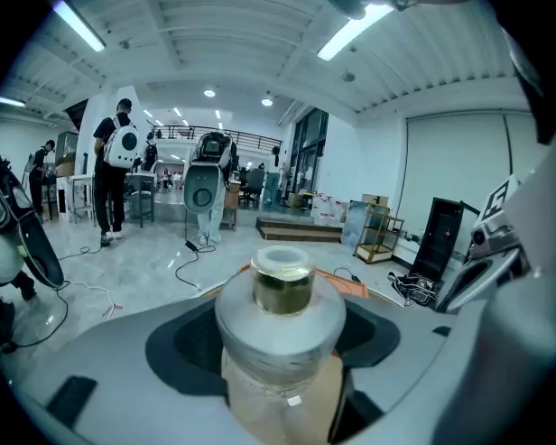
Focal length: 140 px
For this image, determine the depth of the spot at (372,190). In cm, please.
229.0 cm

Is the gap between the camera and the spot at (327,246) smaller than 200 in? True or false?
True

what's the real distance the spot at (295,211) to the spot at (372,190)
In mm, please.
1760 mm

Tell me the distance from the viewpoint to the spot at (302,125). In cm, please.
555.6 cm

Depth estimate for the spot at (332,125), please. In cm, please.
334.3 cm

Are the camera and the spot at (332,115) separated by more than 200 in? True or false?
False

